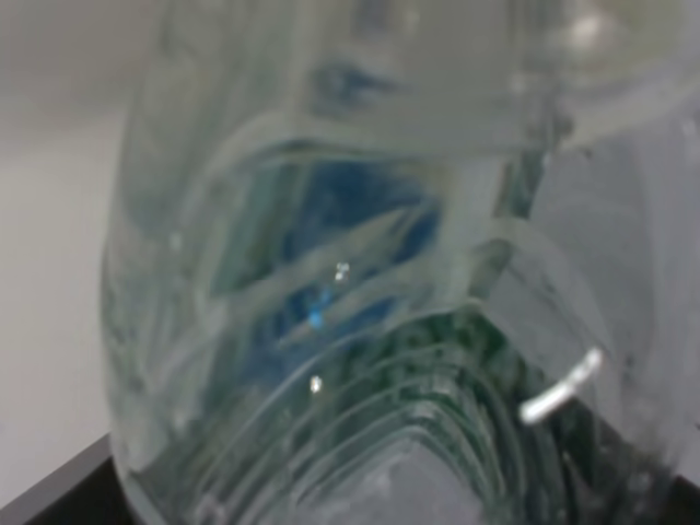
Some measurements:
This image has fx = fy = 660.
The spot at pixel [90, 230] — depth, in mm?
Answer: 255 millimeters
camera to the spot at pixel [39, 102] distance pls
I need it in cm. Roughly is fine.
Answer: 21 centimeters
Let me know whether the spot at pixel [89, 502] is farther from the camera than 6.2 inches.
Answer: No
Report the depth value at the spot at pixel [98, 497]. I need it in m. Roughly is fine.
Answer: 0.10 meters
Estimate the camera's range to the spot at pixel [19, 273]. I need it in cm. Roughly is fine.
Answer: 24 centimeters
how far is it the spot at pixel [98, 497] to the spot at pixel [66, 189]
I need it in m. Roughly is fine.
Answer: 0.16 meters
